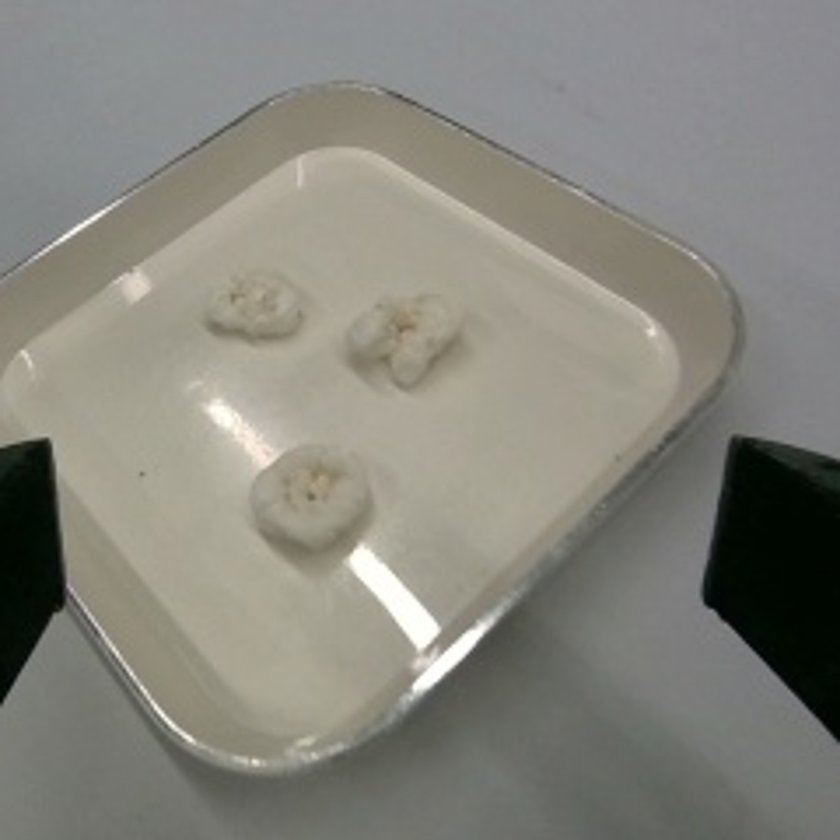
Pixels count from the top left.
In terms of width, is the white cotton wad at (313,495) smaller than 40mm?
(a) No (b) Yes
(b) Yes
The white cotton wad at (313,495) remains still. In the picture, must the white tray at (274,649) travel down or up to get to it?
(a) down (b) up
(b) up
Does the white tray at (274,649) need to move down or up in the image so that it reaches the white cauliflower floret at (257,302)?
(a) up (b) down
(a) up
